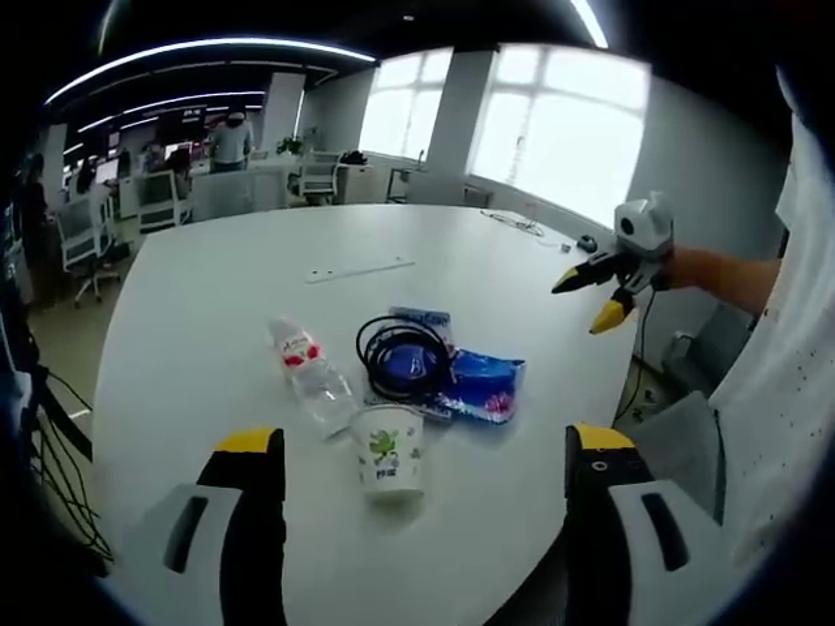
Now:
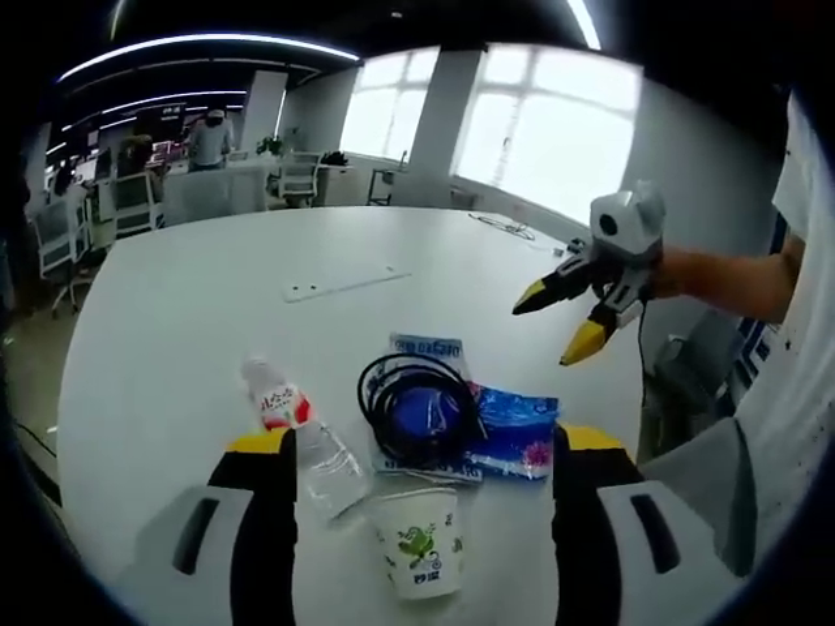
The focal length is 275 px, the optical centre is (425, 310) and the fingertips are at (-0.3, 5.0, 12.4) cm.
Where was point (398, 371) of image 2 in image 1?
[390, 329]
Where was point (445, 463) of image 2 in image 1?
[421, 401]
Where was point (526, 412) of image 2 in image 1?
[495, 369]
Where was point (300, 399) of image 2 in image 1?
[313, 344]
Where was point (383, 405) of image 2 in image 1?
[378, 355]
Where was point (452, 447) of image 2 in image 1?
[427, 389]
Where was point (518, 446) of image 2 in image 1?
[485, 395]
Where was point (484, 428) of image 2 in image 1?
[454, 375]
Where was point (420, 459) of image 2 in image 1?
[401, 396]
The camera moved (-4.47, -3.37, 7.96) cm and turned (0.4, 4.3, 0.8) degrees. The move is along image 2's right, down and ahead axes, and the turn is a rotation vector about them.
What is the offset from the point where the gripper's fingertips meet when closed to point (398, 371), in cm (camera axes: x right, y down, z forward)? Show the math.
Same point in image 1: (390, 329)
Lens distortion: small
Without the rotation = (390, 329) rotated by (-0.4, -4.3, -0.8) degrees = (369, 332)
Disparity in y = 332 − 371 = -39 px
Pixels from centre = 332 − 310 = 22 px
Depth = (focal length × move down − pixels from centre × move ahead) ÷ disparity = (275 × (-3.37) − 22 × 7.96) ÷ (-39) = (-926.75 − 175.12) ÷ (-39) = -1101.87 ÷ (-39) = 28.3 cm
Right of the camera = (x − centre x) × depth ÷ focal length = (398 − 425) × 28.3 ÷ 275 = -2.8 cm
Down from the camera = (y − centre y) × depth ÷ focal length = (371 − 310) × 28.3 ÷ 275 = 6.3 cm
From the fingertips = (right, down, depth) − fingertips = (-2.8, 6.3, 28.3) − (-0.3, 5.0, 12.4) = (-2.5, 1.3, 15.9) cm
Is that point where the fingertips would close? no
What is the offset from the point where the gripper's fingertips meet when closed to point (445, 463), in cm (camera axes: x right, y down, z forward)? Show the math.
Same point in image 1: (421, 401)
Lens distortion: too large to triangulate
Estimated depth ≈ 22.6 cm
Right of the camera ≈ 1.9 cm
Down from the camera ≈ 14.2 cm
From the fingertips = (right, down, depth) − fingertips = (1.9, 14.2, 22.6) − (-0.3, 5.0, 12.4) = (2.2, 9.2, 10.2) cm
Is that point where the fingertips would close? no
